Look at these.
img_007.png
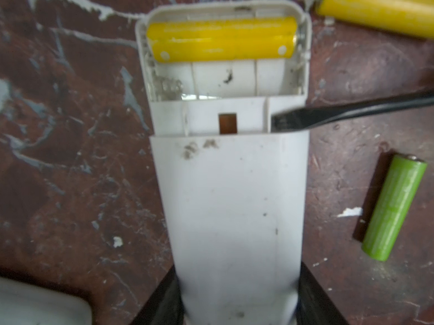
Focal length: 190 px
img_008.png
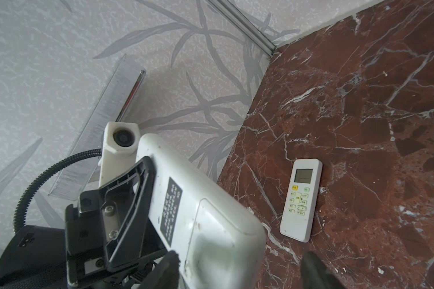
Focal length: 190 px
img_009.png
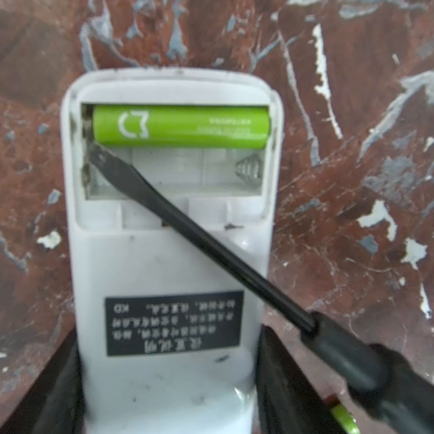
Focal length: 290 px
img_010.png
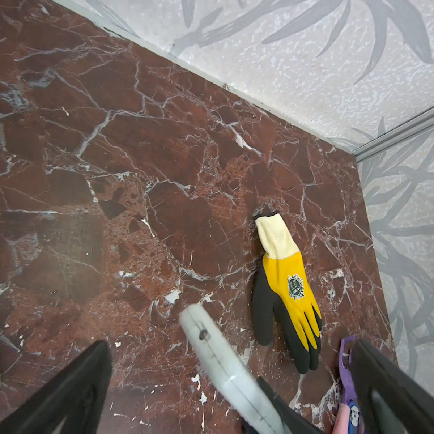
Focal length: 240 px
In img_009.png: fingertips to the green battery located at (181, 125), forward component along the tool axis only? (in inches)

0.2 inches

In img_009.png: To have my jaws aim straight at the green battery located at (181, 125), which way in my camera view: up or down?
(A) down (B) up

B

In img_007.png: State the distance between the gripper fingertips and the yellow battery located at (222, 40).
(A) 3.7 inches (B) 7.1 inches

A

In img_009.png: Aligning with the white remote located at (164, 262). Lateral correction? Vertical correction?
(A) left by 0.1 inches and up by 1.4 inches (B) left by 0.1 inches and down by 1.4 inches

A

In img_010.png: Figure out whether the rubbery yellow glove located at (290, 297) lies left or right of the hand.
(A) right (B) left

A

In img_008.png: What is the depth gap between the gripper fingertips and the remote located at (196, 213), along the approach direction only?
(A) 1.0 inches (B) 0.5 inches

B

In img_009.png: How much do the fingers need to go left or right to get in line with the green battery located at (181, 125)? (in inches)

Right by 0.1 inches

